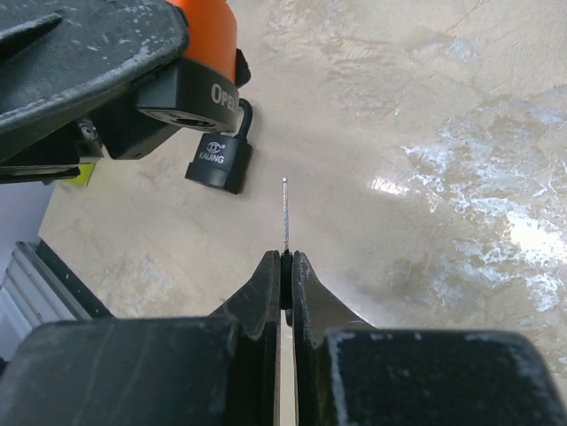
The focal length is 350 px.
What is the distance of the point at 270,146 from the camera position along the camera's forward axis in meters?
0.312

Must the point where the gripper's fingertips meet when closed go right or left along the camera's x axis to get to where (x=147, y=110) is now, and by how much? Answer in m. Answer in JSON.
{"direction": "left", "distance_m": 0.041}

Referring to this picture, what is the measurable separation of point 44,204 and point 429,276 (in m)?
0.576

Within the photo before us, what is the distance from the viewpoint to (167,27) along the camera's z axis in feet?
0.299

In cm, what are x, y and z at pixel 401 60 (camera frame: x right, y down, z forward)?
(8.3, -11.8, 25.9)

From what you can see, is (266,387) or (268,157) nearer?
(266,387)

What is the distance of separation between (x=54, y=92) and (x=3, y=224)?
558 millimetres

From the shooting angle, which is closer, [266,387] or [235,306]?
[266,387]

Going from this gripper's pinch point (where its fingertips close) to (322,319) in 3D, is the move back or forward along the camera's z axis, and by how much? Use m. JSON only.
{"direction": "back", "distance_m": 0.073}

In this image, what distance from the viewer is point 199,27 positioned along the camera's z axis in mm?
104

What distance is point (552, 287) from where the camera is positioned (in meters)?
0.191

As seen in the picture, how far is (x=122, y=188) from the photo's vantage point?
0.423 metres

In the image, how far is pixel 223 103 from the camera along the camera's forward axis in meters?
0.117

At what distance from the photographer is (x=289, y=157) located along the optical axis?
0.300 metres

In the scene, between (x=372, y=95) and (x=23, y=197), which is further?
(x=23, y=197)

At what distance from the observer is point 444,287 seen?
0.722 ft

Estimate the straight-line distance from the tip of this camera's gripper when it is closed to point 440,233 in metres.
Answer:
0.126

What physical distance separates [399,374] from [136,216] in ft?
1.356

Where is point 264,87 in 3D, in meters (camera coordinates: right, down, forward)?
(-0.025, -0.123, 0.327)

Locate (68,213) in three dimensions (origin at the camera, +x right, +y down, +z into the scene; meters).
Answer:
(-0.311, -0.007, 0.484)

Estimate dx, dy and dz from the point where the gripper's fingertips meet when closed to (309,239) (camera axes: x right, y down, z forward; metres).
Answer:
(0.017, -0.001, 0.127)

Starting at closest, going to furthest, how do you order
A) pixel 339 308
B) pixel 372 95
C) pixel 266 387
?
pixel 266 387 → pixel 339 308 → pixel 372 95

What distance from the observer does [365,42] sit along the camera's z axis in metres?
0.278

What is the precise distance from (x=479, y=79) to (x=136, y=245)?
0.361m

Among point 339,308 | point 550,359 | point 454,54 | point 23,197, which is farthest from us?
point 23,197

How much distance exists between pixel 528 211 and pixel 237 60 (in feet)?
0.602

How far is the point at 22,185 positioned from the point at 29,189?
0.46 inches
